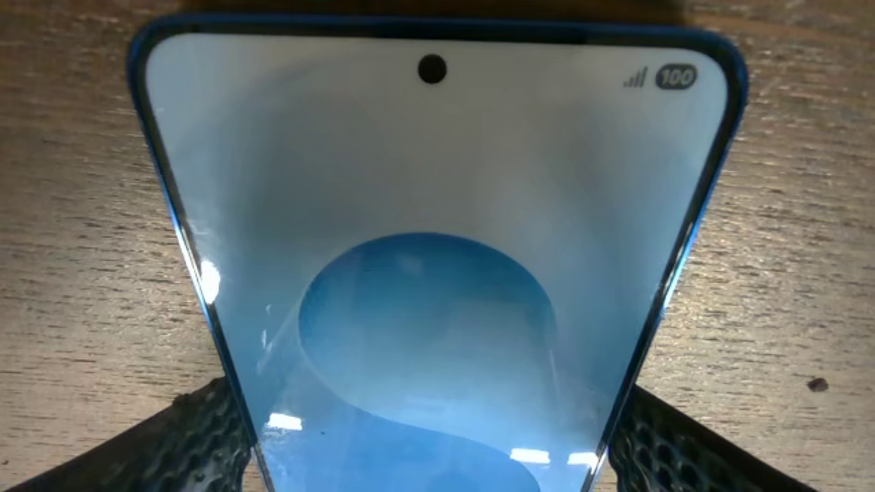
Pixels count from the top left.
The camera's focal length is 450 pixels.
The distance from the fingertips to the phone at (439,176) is 0.056 m.
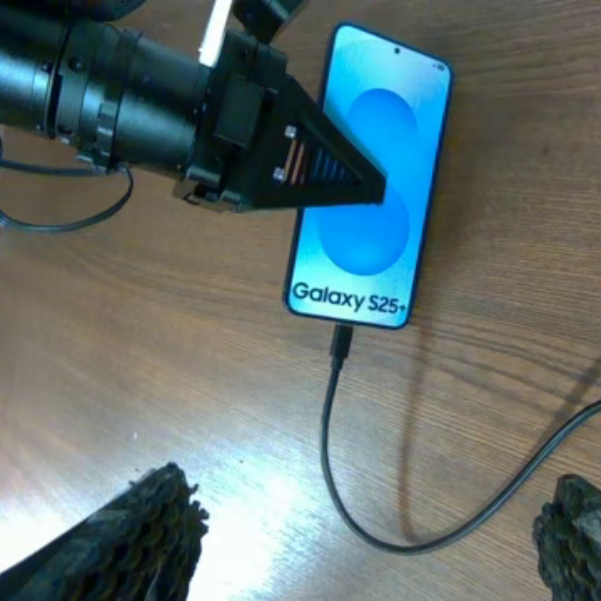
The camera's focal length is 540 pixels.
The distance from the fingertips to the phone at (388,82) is 0.252 m.
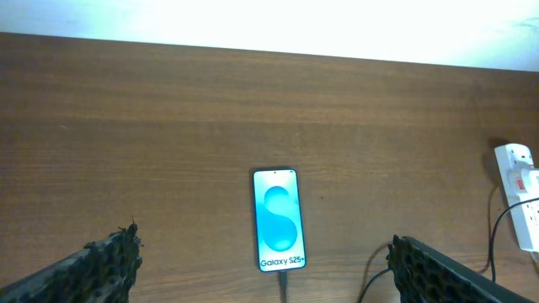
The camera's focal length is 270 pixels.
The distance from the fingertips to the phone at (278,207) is 0.357 m.
